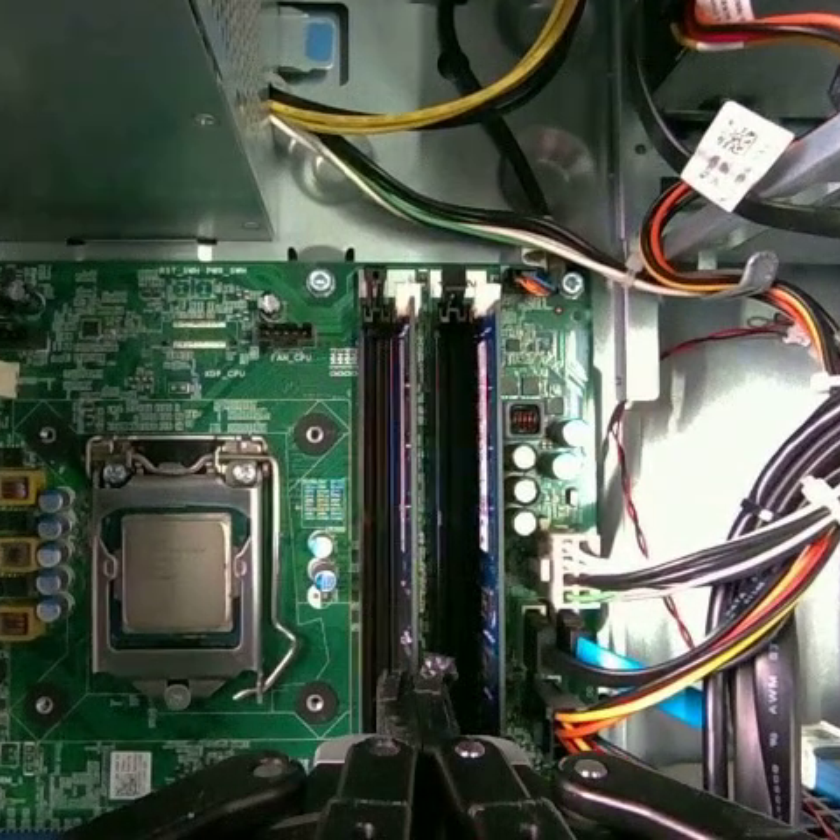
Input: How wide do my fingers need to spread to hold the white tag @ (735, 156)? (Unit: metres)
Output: 0.013 metres
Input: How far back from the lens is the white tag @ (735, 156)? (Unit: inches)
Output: 5.1 inches
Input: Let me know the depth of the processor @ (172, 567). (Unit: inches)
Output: 7.4 inches
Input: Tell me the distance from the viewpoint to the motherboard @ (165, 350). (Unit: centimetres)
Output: 19.7 centimetres
